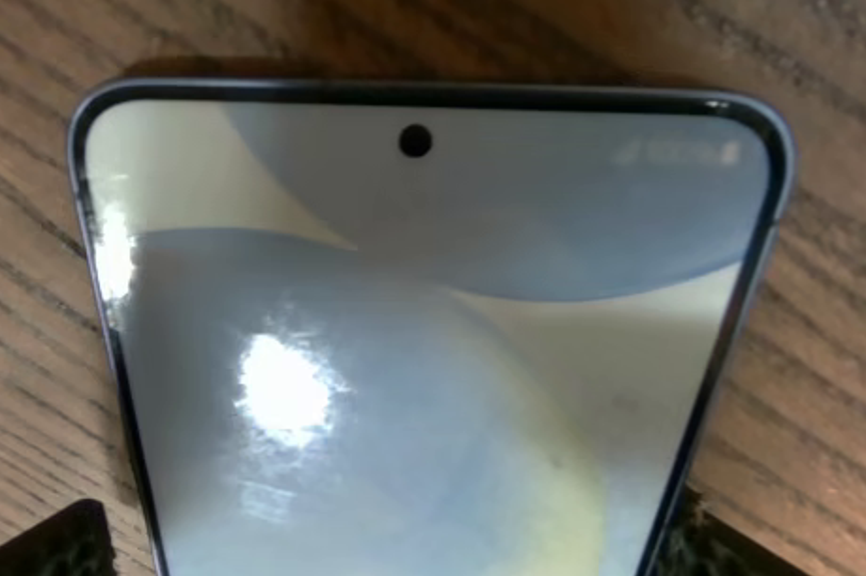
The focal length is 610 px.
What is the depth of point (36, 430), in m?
0.097
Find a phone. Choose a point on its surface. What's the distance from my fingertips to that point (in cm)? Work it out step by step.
Where the fingertips would meet: pixel (353, 533), depth ≈ 9.5 cm
Phone: pixel (426, 272), depth ≈ 7.4 cm
Ahead = object depth - fingertip depth = 7.4 - 9.5 = -2.1 cm
Right of the fingertips ≈ 0.9 cm
Down from the fingertips ≈ -3.9 cm
Distance = √(ahead² + right² + down²) = √((-2.1)² + 0.9² + (-3.9)²) = 4.5 cm
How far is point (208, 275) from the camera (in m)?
0.076
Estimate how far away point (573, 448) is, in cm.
8.4
